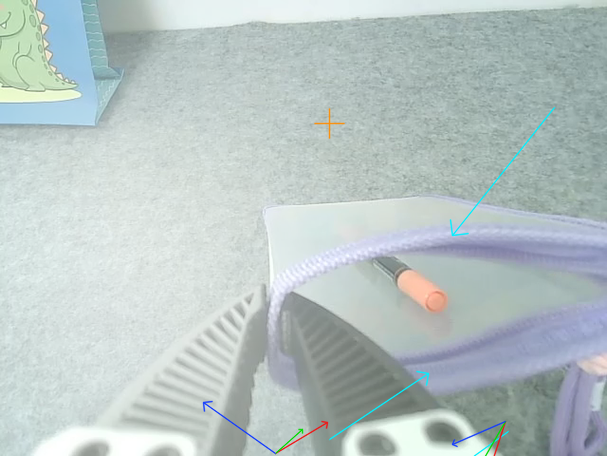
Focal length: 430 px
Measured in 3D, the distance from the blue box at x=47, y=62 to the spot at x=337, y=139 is 263 mm.
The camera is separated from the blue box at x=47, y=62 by 377 mm.
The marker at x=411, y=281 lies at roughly 263 mm from the camera.
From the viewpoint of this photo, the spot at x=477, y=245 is 123 mm away.
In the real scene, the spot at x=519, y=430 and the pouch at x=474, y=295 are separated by 81 mm, point to point.
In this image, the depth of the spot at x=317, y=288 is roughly 271 mm.
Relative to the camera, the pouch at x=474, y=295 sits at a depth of 282 mm.
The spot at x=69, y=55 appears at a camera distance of 374 mm.
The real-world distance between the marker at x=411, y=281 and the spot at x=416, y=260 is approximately 37 mm.
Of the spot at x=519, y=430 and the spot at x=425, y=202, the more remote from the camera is the spot at x=425, y=202.
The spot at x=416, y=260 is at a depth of 296 mm.
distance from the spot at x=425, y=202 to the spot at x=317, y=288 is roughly 112 mm
